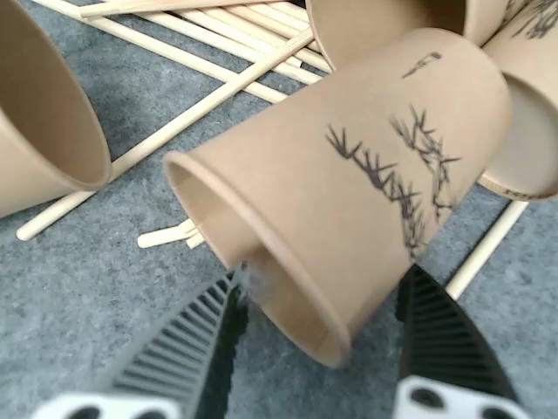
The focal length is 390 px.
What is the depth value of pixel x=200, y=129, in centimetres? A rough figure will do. 17
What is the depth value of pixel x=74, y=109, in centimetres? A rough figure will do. 16
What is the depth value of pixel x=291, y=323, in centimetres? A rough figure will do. 13
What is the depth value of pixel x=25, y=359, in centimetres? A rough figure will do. 15
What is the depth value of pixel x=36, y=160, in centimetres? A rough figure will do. 11
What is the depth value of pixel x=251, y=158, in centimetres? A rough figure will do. 9
